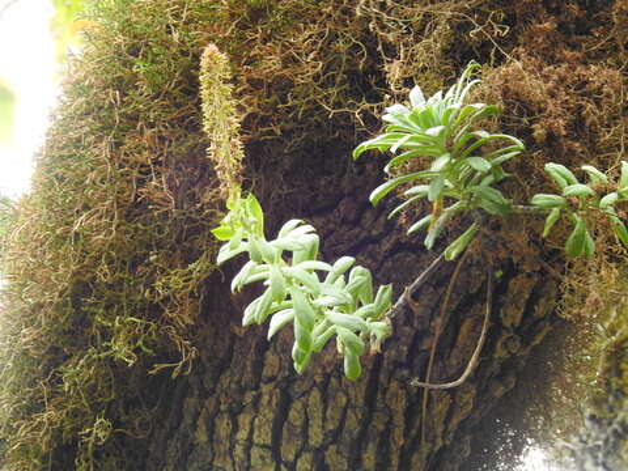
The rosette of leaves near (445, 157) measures 118 millimetres across.
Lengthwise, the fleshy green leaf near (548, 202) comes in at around 25 millimetres.
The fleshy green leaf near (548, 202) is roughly 9 millimetres across.
